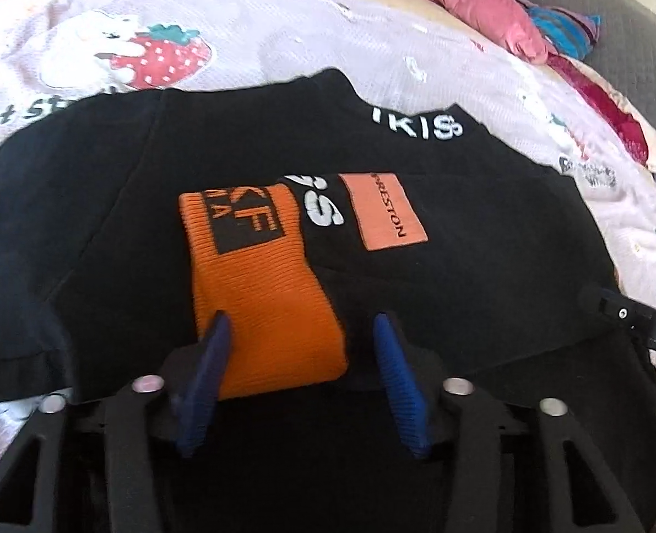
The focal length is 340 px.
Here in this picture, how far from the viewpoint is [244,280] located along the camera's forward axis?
0.12 m

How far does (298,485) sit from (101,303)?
87mm

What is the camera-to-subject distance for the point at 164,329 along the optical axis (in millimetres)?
102

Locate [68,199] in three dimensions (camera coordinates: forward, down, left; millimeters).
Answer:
(110, -26, 109)

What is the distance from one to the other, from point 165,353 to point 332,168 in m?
0.12

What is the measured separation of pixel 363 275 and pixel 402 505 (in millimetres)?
95

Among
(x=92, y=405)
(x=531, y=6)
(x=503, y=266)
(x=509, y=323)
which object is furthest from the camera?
(x=531, y=6)

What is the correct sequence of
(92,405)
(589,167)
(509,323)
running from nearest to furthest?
1. (92,405)
2. (509,323)
3. (589,167)

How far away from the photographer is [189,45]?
0.22 metres

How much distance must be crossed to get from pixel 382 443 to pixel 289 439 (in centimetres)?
3.4

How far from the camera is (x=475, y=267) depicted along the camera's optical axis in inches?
6.83

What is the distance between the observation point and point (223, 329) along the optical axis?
3.98 inches

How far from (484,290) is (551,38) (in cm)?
152.4

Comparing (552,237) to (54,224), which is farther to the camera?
(552,237)

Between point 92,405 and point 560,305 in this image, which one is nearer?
point 92,405

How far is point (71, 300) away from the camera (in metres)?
0.09

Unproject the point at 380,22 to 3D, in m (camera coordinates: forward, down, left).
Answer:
(0.403, -0.355, -0.086)

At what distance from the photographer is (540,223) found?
22.1 centimetres

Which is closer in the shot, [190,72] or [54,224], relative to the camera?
[54,224]

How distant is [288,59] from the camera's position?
246 millimetres

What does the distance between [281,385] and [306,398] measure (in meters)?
0.01

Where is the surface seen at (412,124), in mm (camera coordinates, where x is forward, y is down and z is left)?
(234, -105, -65)

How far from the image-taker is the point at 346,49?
286 mm
